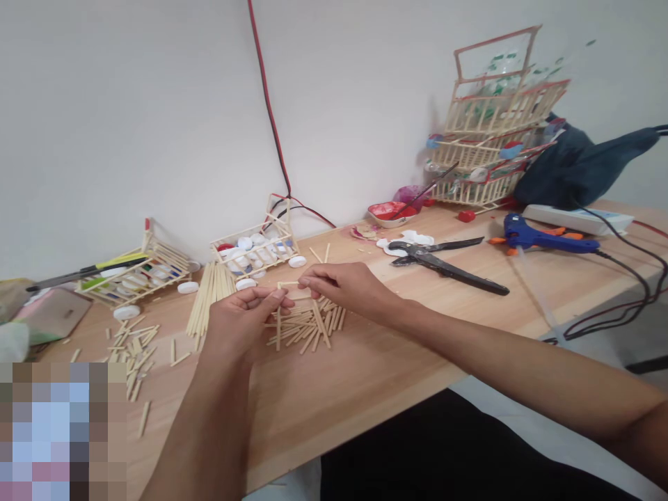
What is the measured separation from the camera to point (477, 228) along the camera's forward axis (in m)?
0.470

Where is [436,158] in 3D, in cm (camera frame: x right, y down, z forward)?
(20.9, -25.2, 46.9)

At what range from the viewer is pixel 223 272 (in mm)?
405

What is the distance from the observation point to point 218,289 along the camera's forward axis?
375 millimetres

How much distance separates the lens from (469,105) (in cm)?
38.2

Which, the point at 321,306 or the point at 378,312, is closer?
the point at 378,312

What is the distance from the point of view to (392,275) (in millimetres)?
379

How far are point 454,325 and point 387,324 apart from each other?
6.5 centimetres

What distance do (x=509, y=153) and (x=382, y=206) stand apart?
234 millimetres

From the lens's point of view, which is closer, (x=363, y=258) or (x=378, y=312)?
(x=378, y=312)

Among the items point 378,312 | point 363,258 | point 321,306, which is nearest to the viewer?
point 378,312

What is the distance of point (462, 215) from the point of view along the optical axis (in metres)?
0.479

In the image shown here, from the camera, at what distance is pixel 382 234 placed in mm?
479

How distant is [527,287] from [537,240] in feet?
0.351

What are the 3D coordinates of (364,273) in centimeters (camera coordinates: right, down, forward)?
(3.5, 3.5, 25.9)

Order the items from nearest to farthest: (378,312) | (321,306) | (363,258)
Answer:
(378,312) → (321,306) → (363,258)

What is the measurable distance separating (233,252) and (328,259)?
0.561 feet

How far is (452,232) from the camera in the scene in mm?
463

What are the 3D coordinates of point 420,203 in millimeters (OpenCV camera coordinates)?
(202, -147, 534)

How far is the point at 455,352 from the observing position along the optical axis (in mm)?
228

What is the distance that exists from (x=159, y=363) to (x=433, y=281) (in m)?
0.418

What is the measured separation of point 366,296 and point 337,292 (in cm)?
3.5
